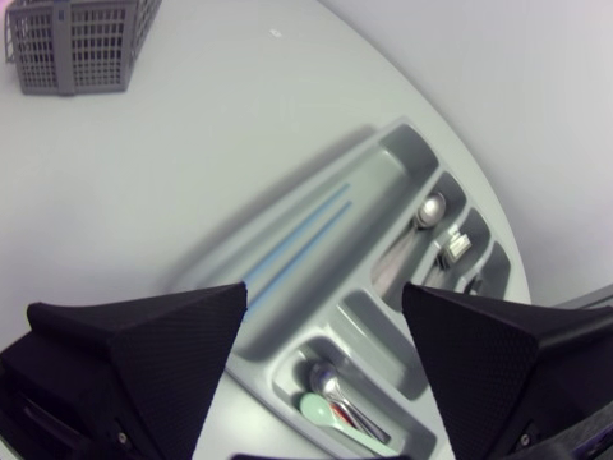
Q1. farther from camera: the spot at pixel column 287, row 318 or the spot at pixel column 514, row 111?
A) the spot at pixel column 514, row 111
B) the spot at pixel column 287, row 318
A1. A

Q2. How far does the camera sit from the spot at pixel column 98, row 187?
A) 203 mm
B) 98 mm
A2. A

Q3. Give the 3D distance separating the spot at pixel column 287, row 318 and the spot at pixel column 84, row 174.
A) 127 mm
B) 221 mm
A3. B

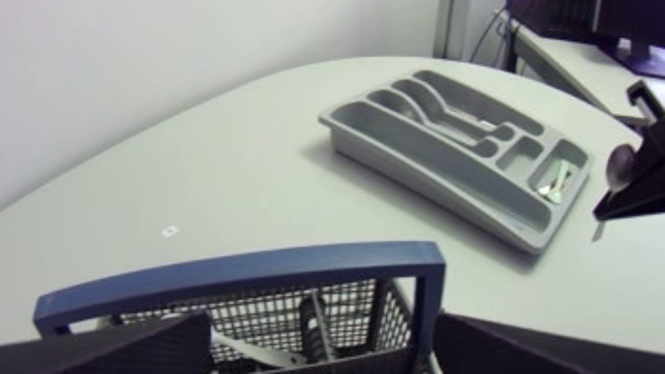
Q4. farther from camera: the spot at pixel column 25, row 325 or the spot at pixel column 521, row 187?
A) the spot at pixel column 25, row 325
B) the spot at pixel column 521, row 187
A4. B

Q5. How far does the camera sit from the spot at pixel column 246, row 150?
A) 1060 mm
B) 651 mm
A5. B

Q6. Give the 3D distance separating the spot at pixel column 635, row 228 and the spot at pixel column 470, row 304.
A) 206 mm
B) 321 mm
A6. B

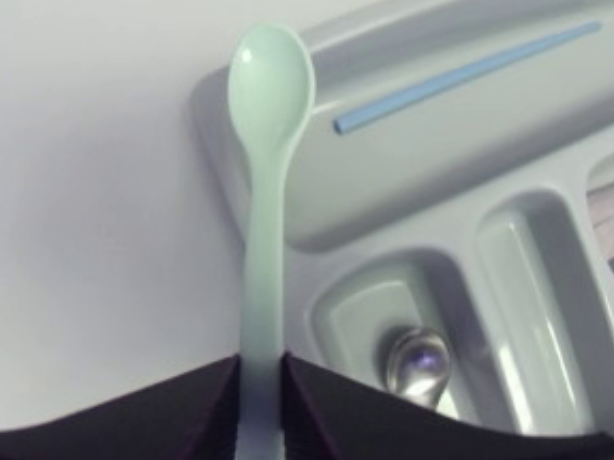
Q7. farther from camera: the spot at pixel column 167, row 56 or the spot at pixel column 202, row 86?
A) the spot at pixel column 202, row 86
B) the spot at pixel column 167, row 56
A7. B

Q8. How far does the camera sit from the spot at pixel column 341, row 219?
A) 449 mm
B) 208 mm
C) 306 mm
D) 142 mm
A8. B

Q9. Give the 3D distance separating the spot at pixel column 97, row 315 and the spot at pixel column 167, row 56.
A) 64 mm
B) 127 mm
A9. B

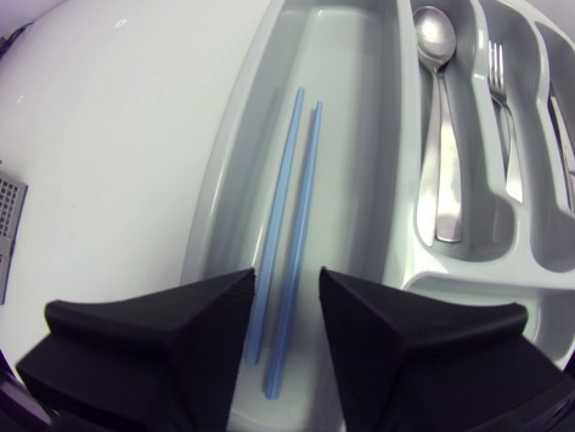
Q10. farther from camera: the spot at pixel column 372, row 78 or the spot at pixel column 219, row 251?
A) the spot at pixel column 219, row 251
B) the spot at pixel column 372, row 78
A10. B

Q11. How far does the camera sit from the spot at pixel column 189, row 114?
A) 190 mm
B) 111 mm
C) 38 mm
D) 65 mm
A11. A

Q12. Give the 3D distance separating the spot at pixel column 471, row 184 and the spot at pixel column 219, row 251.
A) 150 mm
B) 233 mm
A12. A

